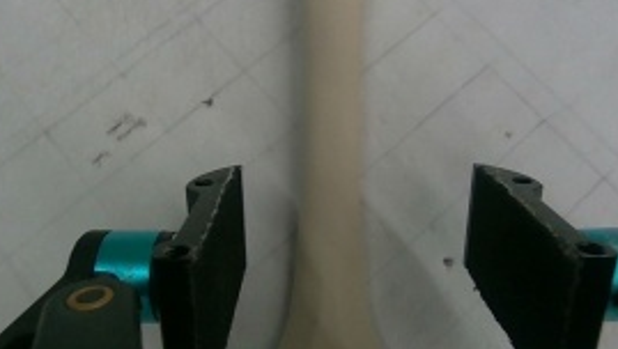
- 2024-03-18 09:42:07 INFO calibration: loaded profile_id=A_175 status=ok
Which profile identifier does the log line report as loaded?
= The log line reports that profile A_175 was loaded.
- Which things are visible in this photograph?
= Two gripper fingers, a long pale object, and a marked surface
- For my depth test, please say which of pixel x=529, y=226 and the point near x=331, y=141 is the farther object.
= point near x=331, y=141
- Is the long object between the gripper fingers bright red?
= No, it is pale beige.
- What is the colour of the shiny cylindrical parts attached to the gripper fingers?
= Teal
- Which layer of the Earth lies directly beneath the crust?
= The mantle
